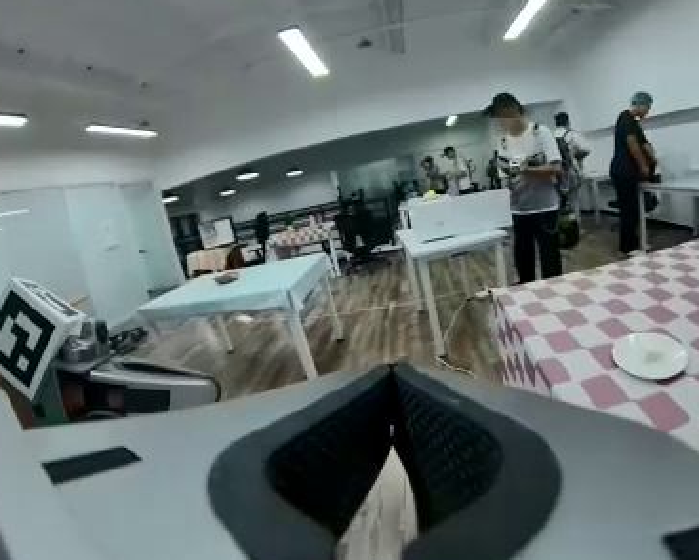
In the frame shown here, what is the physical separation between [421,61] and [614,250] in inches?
154.68

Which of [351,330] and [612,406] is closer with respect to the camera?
[612,406]

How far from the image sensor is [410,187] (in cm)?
505.5

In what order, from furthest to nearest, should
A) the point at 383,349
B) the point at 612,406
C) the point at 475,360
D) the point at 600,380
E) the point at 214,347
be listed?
the point at 214,347, the point at 383,349, the point at 475,360, the point at 600,380, the point at 612,406

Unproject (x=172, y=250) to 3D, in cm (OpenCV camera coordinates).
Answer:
(-361.3, -49.5, 554.5)

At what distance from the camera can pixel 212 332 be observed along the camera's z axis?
10.799ft

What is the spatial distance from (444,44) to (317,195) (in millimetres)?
3544

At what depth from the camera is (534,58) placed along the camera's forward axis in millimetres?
3279

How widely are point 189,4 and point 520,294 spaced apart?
4.138 m

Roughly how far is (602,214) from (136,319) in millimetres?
7724

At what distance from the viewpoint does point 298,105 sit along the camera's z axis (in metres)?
4.230

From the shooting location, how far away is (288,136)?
4.447m

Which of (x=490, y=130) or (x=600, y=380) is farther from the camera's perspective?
(x=490, y=130)

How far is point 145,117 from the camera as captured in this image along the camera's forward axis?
4313 millimetres

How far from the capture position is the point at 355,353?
2.238 meters

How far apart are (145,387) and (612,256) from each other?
3.606 m

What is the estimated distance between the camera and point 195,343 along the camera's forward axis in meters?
3.079

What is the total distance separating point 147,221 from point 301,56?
4.461 metres

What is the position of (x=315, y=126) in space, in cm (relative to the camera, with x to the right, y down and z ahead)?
(-62.5, -248.3, 433.0)

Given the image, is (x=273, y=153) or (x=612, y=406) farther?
(x=273, y=153)

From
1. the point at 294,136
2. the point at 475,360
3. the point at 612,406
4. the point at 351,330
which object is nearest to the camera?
the point at 612,406

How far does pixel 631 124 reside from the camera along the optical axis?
1788 mm

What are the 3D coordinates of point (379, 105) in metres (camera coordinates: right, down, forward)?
(0.428, -2.771, 4.057)
